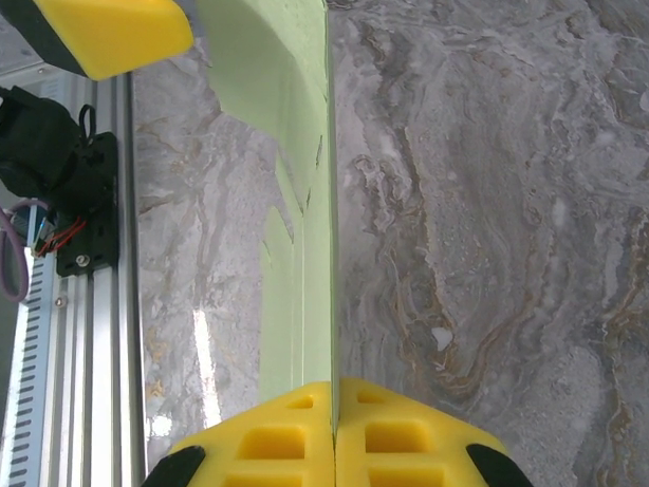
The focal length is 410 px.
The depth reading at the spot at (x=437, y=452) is 0.061 m.
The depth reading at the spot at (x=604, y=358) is 0.353 m.
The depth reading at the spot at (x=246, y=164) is 0.505 m.
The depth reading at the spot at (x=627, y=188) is 0.415 m.
